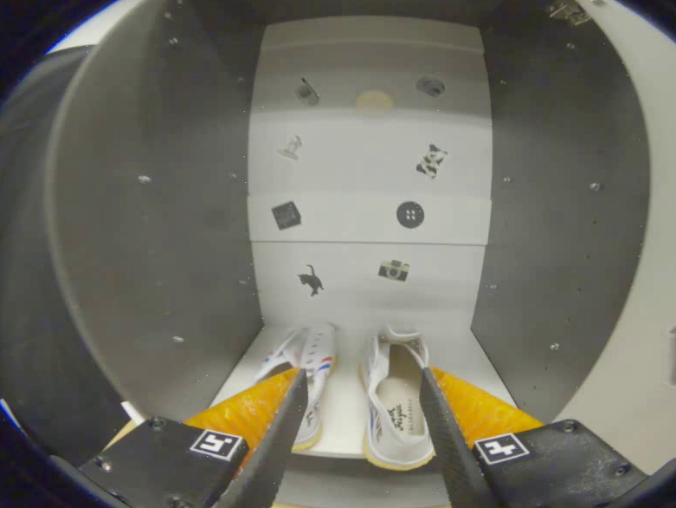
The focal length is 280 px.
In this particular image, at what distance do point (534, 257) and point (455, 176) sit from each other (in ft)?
0.57

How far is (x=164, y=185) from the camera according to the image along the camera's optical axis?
0.21 meters

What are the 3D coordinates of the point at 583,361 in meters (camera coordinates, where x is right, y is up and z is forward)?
(0.186, -0.093, 0.132)

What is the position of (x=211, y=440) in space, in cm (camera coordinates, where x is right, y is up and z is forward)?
(-4.4, -7.0, 6.4)

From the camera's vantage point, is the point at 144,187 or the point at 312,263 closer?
the point at 144,187

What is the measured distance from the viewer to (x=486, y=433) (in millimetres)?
71

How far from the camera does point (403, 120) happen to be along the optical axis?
33.6 cm

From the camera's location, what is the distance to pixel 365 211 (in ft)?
1.22

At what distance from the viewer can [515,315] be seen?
0.874 feet

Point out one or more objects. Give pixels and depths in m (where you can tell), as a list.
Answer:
- shoe cabinet [148,207]: 0.188 m
- hinge [568,1]
- pale back panel [369,164]: 0.357 m

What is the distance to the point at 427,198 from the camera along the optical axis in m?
0.36

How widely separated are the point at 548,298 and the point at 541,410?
0.423ft

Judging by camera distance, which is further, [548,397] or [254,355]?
[254,355]

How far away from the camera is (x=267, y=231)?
15.46 inches

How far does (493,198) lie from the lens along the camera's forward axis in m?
0.34

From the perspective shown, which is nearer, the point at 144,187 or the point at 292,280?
the point at 144,187

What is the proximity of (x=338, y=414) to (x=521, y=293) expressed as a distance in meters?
0.25

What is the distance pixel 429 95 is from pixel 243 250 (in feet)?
1.20
